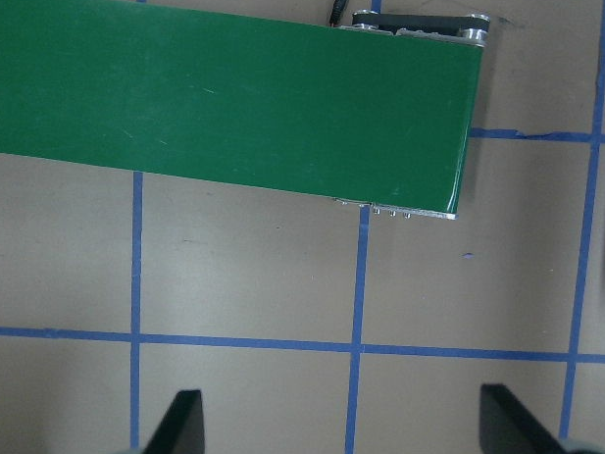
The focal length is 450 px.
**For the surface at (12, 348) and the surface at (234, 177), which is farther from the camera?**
surface at (12, 348)

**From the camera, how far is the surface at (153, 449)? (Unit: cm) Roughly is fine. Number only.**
11

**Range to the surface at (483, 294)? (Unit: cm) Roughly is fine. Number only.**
49

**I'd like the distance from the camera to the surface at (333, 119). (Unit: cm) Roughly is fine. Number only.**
41

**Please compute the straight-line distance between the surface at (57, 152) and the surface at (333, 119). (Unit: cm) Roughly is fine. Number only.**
25

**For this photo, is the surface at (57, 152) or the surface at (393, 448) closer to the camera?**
surface at (57, 152)

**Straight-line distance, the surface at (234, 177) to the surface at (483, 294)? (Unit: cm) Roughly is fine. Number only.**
30

